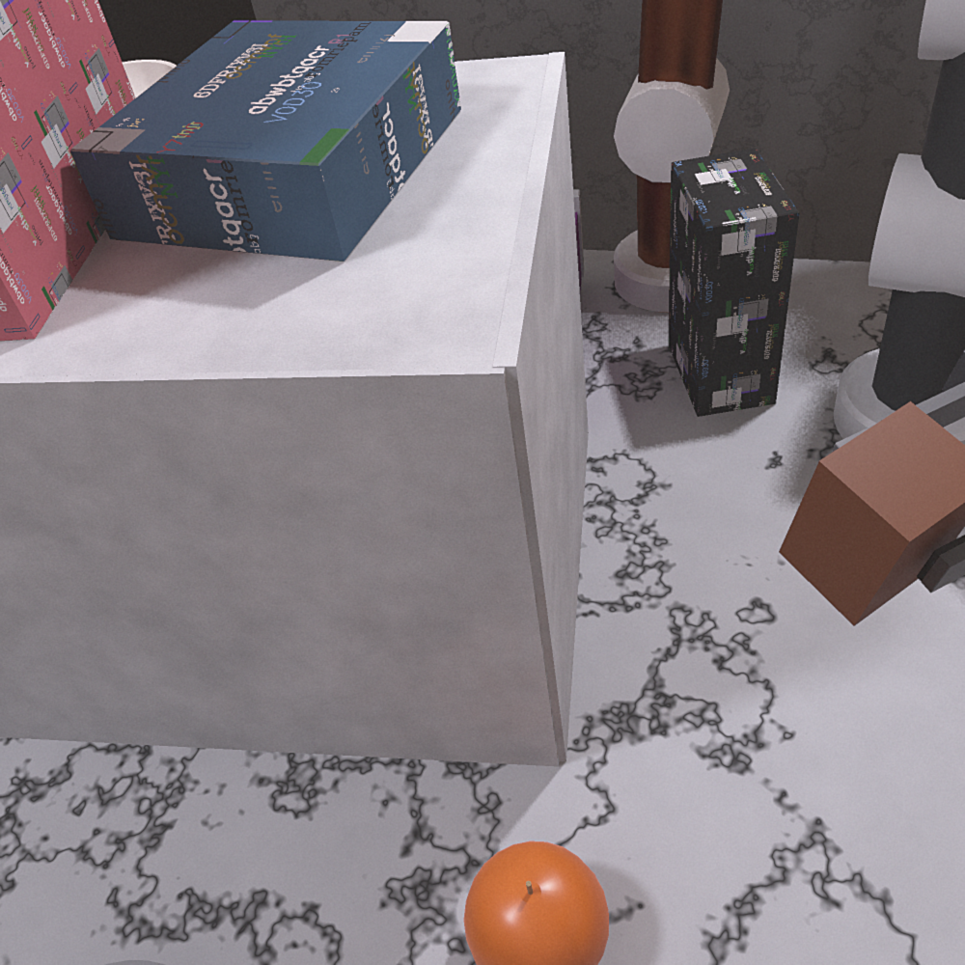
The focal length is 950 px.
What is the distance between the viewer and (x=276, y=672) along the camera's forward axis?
0.522 meters

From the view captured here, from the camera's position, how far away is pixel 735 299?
26.64 inches

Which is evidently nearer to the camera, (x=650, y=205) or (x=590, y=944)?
(x=590, y=944)

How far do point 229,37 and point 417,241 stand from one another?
18.1 centimetres

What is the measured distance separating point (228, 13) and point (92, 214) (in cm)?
333.9

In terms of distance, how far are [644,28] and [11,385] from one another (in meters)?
0.543

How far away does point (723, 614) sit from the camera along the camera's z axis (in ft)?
2.035

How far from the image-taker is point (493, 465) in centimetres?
38.5

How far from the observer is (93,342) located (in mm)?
398

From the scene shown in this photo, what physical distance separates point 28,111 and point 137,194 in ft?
0.173

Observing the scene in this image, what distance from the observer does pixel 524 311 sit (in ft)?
1.229

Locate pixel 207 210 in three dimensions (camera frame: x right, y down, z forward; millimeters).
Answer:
(-122, -120, 423)

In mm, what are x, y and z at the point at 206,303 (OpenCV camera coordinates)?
(-118, -77, 408)

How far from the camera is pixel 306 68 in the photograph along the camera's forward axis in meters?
0.456

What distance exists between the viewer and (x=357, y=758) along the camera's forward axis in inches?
22.85

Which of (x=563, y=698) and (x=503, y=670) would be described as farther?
(x=563, y=698)

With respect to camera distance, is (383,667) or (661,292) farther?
(661,292)
